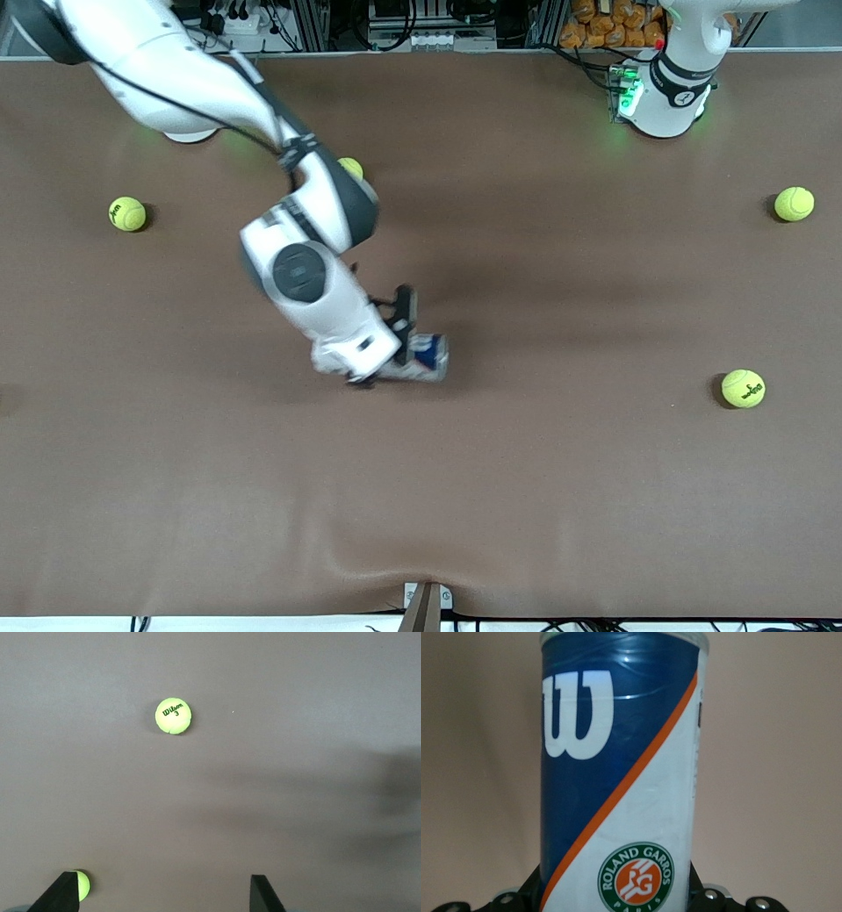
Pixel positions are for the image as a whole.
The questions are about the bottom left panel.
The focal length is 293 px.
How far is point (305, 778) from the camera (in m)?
0.627
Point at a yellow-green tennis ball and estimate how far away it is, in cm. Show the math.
Position in the image: (174, 716)
Edges: (154, 716), (191, 716)
Size in pixels = 191 - 154 = 37 px
True size: about 7.0 cm
Distance from the camera = focal length * true size / size in pixels = 293 * 7.0 / 37 = 55.4 cm
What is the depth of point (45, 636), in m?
0.571
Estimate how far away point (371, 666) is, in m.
0.590
